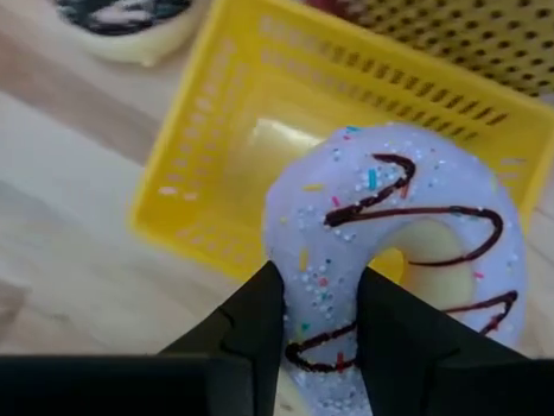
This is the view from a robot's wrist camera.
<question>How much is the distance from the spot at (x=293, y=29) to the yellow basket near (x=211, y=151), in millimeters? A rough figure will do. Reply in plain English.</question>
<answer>Somewhere around 70 millimetres.</answer>
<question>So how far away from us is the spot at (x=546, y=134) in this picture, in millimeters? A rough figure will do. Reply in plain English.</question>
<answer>Maybe 161 millimetres.</answer>
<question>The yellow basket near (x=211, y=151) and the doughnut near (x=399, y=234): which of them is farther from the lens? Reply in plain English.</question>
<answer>The yellow basket is the more distant one.</answer>
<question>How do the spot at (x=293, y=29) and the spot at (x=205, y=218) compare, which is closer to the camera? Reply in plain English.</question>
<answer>The spot at (x=293, y=29).</answer>
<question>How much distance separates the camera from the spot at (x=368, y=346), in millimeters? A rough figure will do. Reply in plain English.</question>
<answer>86 millimetres.</answer>
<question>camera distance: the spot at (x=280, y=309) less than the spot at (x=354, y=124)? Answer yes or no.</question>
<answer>Yes.</answer>
